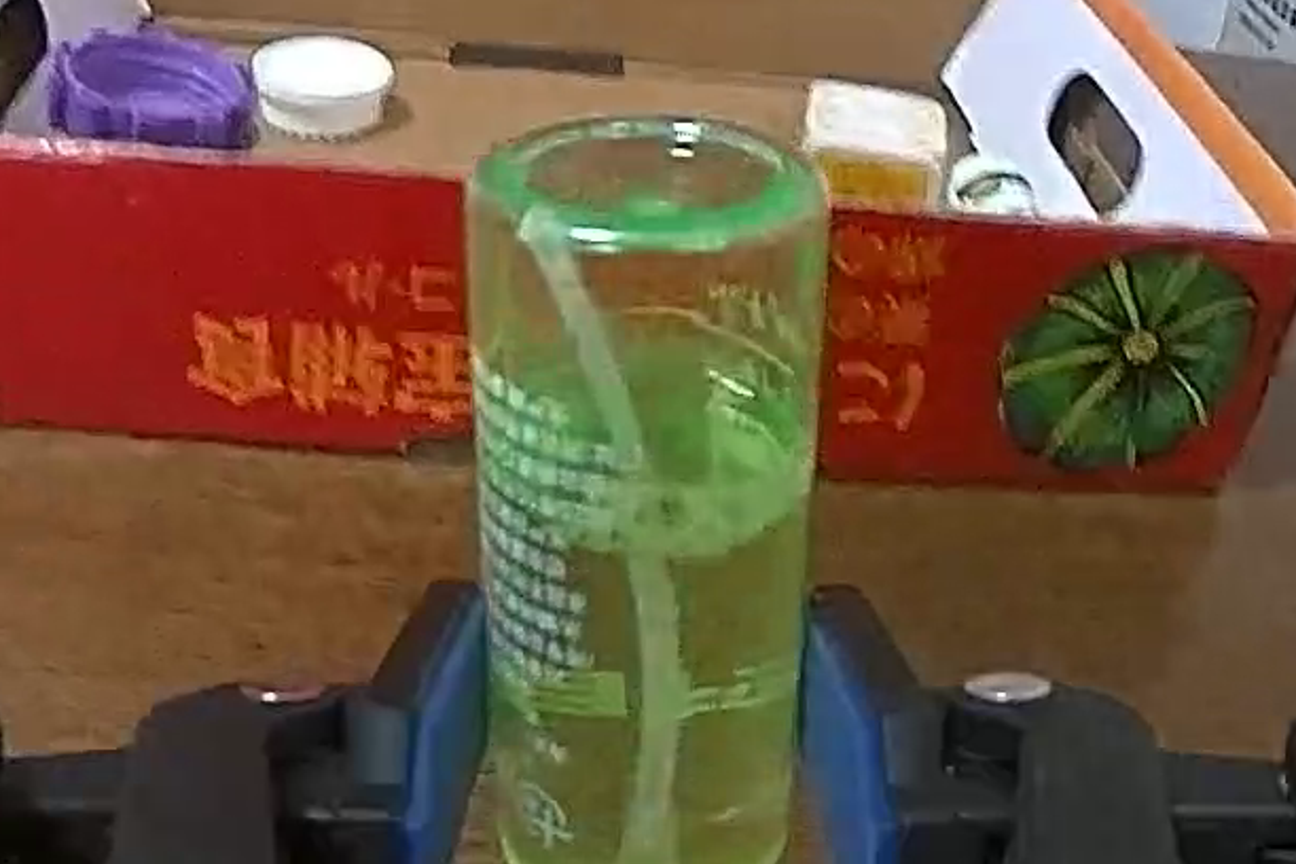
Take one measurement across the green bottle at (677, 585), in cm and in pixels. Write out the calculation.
Real size ≈ 2.9 cm
Opposite edges: (486, 585), (805, 585)
Size in pixels = 805 − 486 = 319 px
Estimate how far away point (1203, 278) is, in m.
0.332
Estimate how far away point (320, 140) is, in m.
0.474
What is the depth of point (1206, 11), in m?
1.661
